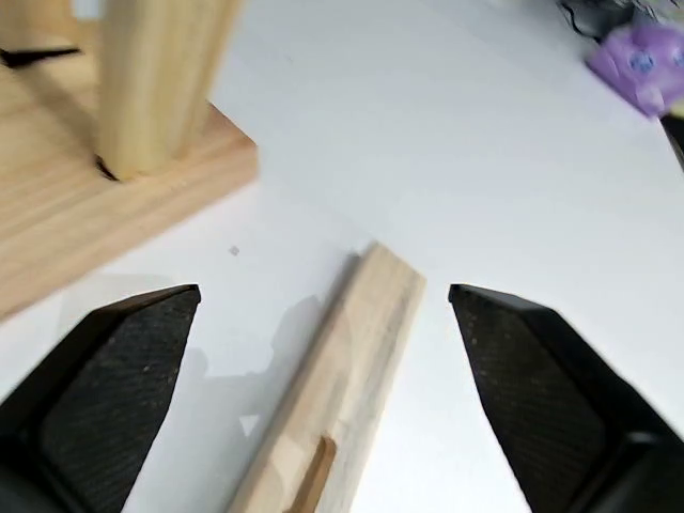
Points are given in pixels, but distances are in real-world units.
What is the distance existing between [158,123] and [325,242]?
0.093m

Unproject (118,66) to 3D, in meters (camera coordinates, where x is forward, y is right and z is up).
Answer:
(0.112, -0.074, 0.072)

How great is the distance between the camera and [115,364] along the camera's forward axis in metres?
0.064

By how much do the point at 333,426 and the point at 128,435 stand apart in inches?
2.98

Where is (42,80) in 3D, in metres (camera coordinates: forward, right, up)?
(0.159, -0.145, 0.097)

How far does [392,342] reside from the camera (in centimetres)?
15.0

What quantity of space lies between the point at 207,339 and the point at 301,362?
0.138 feet

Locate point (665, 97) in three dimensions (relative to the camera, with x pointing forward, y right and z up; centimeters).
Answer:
(37.2, 39.1, 20.8)

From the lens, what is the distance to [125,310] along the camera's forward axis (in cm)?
7.0

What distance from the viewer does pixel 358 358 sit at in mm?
140

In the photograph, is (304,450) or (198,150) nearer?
(304,450)

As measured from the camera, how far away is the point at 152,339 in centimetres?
7.6

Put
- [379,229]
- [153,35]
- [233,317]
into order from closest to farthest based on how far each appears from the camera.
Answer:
1. [153,35]
2. [233,317]
3. [379,229]

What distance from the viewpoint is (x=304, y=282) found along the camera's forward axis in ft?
0.543

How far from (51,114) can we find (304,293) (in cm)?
14.6

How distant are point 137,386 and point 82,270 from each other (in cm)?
9.6

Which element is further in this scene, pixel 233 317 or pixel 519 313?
pixel 233 317

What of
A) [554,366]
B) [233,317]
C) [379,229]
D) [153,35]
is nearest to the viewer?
[554,366]

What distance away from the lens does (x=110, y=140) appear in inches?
5.30

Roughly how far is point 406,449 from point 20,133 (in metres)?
0.220

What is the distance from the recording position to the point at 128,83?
0.381 feet

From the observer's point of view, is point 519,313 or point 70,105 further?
point 70,105

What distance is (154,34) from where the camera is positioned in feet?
0.347
